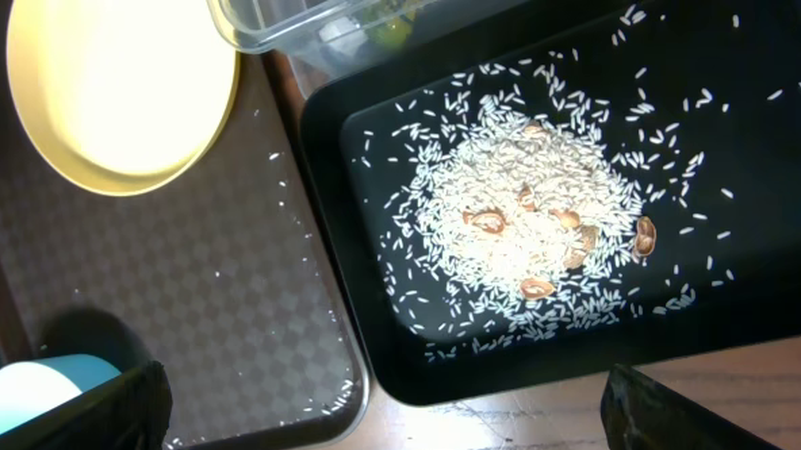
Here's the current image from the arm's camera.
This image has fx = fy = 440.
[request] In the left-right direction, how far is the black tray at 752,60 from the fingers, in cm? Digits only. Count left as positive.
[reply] -18.7
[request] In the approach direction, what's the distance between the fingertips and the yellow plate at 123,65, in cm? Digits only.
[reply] 25.7
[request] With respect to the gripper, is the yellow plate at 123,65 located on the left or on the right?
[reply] left
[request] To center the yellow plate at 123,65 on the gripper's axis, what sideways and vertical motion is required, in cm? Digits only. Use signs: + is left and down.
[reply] [18.3, -5.7]
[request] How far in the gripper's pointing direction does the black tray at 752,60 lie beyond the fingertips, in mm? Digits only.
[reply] 167
